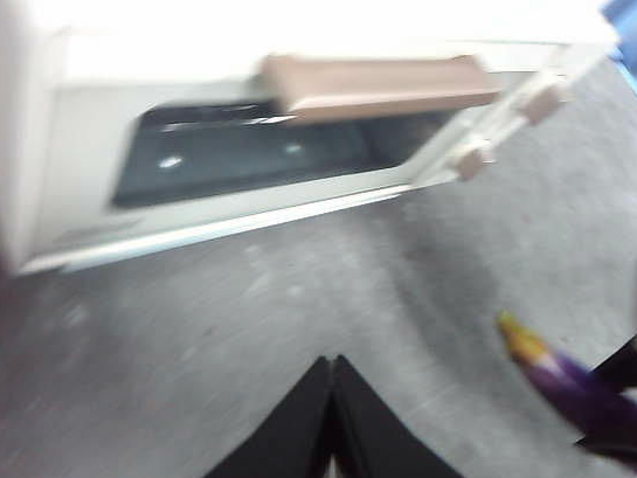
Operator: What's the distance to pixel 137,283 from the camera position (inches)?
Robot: 13.5
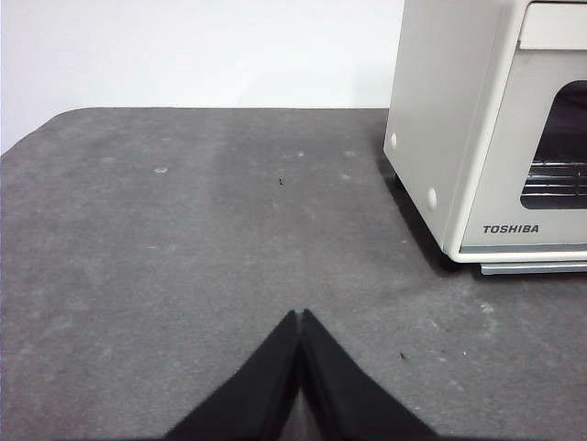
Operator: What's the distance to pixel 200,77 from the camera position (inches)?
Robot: 26.6
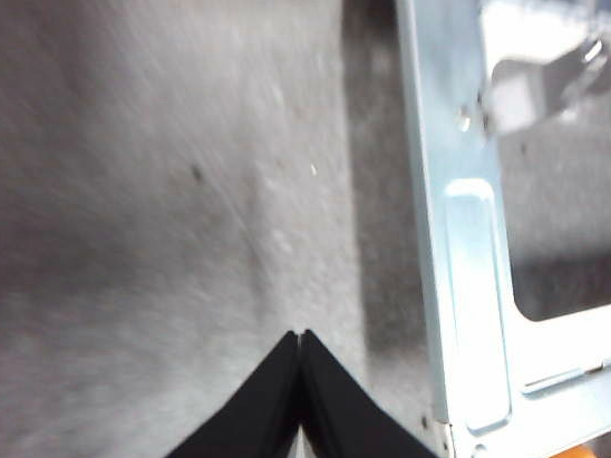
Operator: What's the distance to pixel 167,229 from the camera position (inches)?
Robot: 5.9
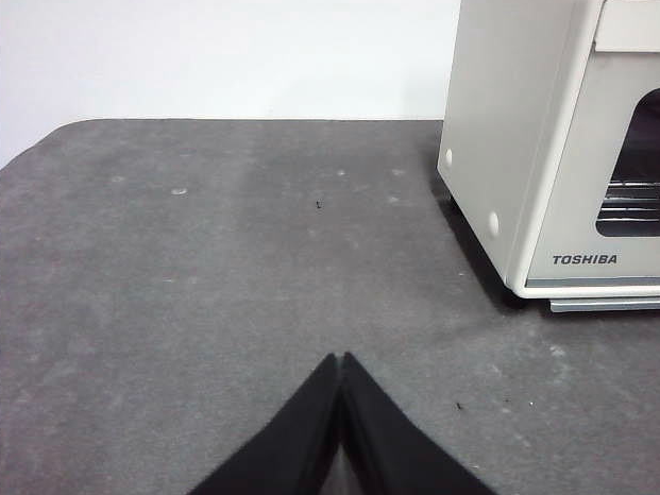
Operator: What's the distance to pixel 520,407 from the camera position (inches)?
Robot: 10.4
